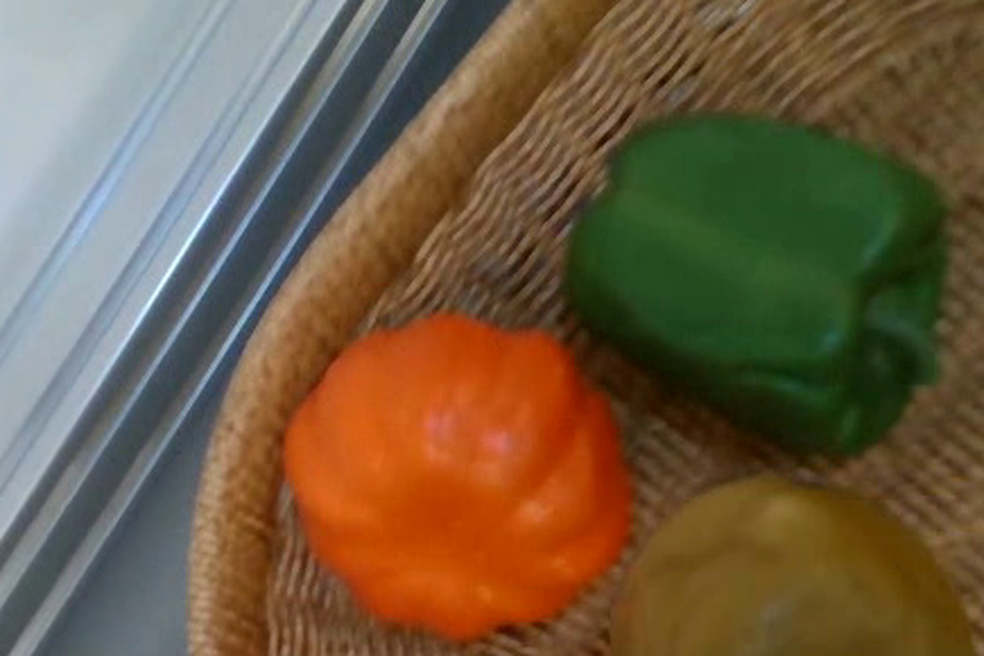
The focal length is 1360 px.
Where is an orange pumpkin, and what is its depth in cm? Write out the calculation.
Location: (458, 467)
Edges: (302, 520), (617, 432)
Apparent size = √((617 - 302)² + (520 - 432)²) = 327 px
True size ≈ 7.9 cm
Distance = focal length · true size / apparent size = 1360 · 7.9 / 327 = 32.9 cm
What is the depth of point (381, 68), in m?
0.454
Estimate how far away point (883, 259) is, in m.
0.298
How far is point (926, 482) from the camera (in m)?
0.340
